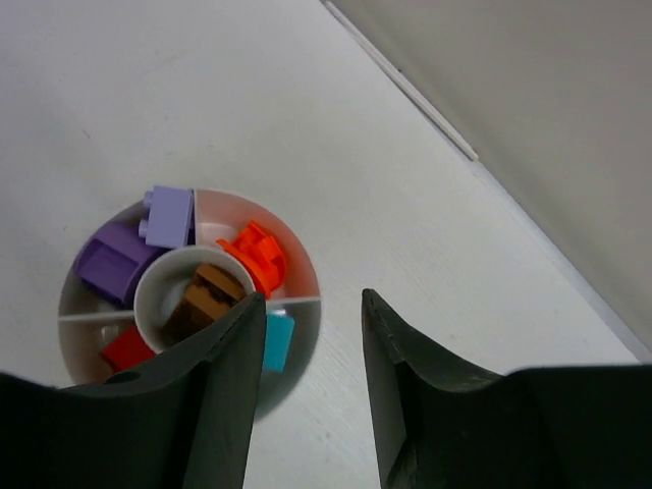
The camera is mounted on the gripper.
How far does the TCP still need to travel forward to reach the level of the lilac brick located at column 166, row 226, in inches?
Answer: About 2.5 in
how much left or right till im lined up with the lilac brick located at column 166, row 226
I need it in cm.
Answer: Left by 7.9 cm
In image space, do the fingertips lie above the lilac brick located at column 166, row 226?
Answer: No
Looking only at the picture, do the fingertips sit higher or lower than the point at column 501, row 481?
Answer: Higher
